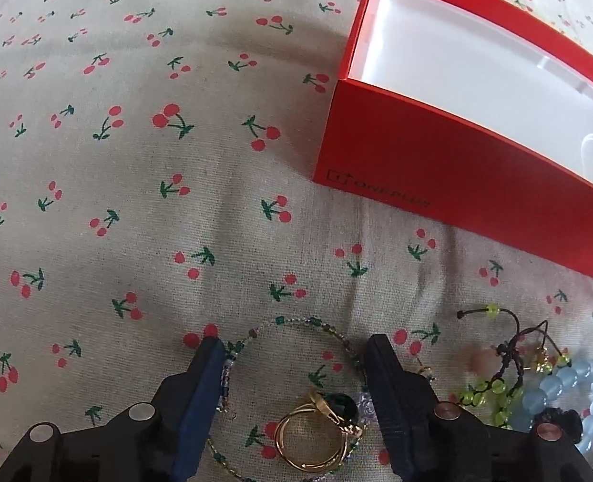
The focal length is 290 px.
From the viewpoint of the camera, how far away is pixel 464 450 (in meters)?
0.060

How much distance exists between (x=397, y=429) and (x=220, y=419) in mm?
58

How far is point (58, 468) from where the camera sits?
51mm

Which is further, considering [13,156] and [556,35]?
[13,156]

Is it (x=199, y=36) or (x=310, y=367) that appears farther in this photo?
(x=199, y=36)

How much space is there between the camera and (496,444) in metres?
0.061

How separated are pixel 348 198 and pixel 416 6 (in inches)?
3.25

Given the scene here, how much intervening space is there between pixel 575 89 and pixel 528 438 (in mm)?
145

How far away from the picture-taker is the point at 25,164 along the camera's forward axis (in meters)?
0.117

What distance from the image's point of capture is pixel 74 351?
3.99 inches

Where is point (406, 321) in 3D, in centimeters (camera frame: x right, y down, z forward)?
(3.8, 2.8, 11.5)

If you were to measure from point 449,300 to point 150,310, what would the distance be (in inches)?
4.12

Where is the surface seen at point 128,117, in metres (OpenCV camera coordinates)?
(-0.068, -0.050, 0.124)

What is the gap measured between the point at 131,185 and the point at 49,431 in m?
0.087

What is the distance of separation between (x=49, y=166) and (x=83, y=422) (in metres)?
0.101

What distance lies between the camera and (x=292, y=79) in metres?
0.137

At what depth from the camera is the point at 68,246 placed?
11.0 centimetres

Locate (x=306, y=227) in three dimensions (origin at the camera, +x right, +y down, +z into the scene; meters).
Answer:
(0.003, -0.005, 0.121)

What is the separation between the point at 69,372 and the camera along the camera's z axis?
0.326ft

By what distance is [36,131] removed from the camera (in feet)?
0.399

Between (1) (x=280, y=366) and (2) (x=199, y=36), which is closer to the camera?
(1) (x=280, y=366)
